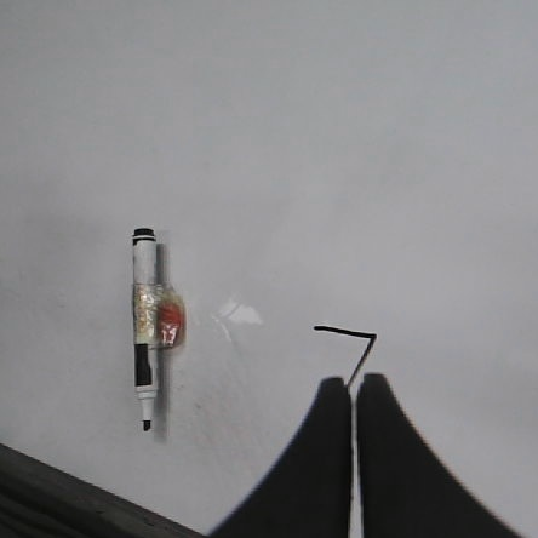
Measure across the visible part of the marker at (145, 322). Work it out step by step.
Actual span ≈ 14.0 cm
Endpoints: (144, 228), (147, 429)
Apparent span = √((147 - 144)² + (429 - 228)²) = 201 px
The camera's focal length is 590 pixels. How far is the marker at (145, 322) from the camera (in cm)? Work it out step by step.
Distance = focal length × actual span / apparent span = 590 × 14.0 / 201 = 41.1 cm
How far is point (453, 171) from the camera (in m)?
0.339
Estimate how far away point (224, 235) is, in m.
0.415
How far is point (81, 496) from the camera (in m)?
0.445
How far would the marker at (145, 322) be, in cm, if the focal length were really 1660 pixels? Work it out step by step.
Distance = focal length × actual span / apparent span = 1660 × 14.0 / 201 = 115.6 cm
